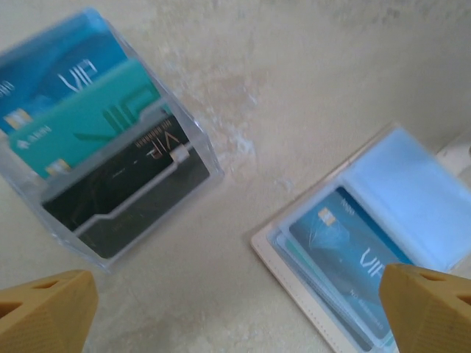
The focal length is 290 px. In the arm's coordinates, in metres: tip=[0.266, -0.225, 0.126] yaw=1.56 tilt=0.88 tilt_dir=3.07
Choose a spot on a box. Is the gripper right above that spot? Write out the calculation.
Box: at (101, 176)
Going straight down, the gripper lands at: (222, 290)
Error right in the picture ≈ -0.072 m
Error up in the picture ≈ 0.058 m
Picture right, in the arm's axes = (cos(yaw), sin(yaw)) = (cos(1.56), sin(1.56)) = (0.011, 1.000)
Picture up, in the arm's axes = (-sin(yaw), cos(yaw)) = (-1.000, 0.011)
Move = error right * picture right + error up * picture up = -0.072 * (0.011, 1.000) + 0.058 * (-1.000, 0.011) = (-0.059, -0.071) m
Goal = tip + move = (0.266, -0.225) + (-0.059, -0.071) = (0.207, -0.296) m
Length of the move = sqrt((-0.059)^2 + (-0.071)^2) = 0.092 m
Lined up (within 0.02 m)? 0.092 >= 0.02, so no
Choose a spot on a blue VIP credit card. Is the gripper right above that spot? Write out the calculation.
Blue VIP credit card: at (51, 66)
Going straight down, the gripper lands at: (222, 290)
Error right in the picture ≈ -0.106 m
Error up in the picture ≈ 0.119 m
Picture right, in the arm's axes = (cos(yaw), sin(yaw)) = (cos(1.56), sin(1.56)) = (0.011, 1.000)
Picture up, in the arm's axes = (-sin(yaw), cos(yaw)) = (-1.000, 0.011)
Move = error right * picture right + error up * picture up = -0.106 * (0.011, 1.000) + 0.119 * (-1.000, 0.011) = (-0.120, -0.105) m
Goal = tip + move = (0.266, -0.225) + (-0.120, -0.105) = (0.146, -0.330) m
Length of the move = sqrt((-0.120)^2 + (-0.105)^2) = 0.159 m
Lined up (within 0.02 m)? 0.159 >= 0.02, so no
